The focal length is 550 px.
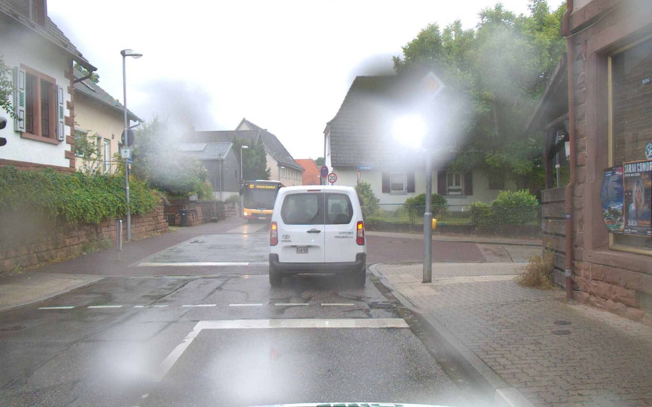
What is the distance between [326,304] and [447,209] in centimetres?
2171

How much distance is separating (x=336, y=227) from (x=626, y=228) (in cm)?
455

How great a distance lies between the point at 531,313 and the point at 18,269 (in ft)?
34.1

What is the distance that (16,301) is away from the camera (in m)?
8.91

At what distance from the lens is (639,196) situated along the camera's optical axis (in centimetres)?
649

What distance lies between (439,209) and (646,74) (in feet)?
76.4

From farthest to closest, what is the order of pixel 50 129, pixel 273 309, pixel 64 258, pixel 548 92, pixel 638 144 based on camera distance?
pixel 50 129 → pixel 64 258 → pixel 548 92 → pixel 273 309 → pixel 638 144

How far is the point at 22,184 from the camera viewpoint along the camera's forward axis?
1260cm

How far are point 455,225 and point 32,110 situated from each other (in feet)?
54.3

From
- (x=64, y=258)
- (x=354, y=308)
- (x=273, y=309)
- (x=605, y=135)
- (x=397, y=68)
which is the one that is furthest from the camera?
(x=64, y=258)

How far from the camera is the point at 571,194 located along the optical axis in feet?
24.4

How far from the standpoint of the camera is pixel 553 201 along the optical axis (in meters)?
9.26

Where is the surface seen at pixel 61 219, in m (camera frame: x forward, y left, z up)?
(14.10, 6.95, -0.47)

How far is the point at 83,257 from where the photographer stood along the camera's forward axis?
47.0 ft

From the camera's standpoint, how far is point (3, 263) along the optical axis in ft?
37.0

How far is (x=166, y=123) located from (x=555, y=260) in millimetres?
37414

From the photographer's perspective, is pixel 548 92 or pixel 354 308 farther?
pixel 354 308

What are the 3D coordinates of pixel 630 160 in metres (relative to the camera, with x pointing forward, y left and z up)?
(6.82, -3.72, 0.47)

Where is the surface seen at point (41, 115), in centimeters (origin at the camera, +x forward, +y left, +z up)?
(1740, 919, 256)

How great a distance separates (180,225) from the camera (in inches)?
1216

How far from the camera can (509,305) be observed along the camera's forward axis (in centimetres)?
752

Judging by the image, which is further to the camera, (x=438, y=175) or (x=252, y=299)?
(x=438, y=175)

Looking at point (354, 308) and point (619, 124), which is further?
point (354, 308)
